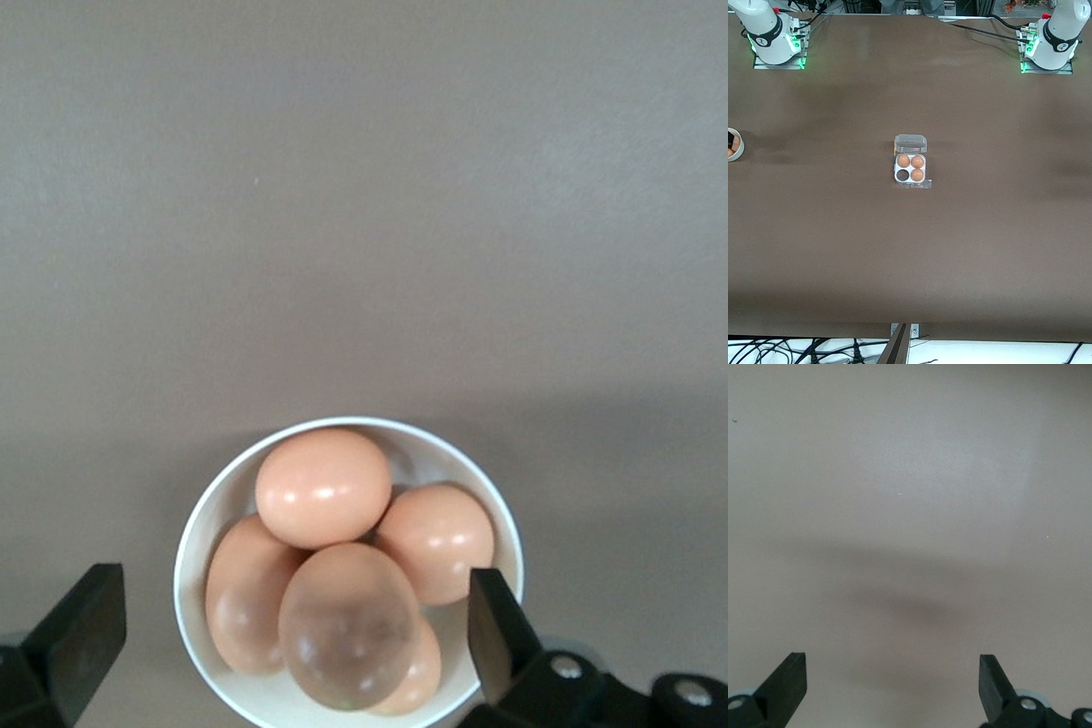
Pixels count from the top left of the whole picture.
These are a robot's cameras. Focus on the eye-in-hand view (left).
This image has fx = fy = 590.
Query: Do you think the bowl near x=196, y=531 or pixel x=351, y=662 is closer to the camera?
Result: pixel x=351, y=662
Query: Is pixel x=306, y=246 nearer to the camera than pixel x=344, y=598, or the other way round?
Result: Pixel x=344, y=598 is closer.
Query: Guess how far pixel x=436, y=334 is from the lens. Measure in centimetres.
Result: Roughly 23.3 cm.
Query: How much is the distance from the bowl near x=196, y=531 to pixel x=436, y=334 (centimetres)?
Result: It comes to 11.6 cm.
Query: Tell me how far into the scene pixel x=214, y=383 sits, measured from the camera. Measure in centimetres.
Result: 22.7 cm from the camera.
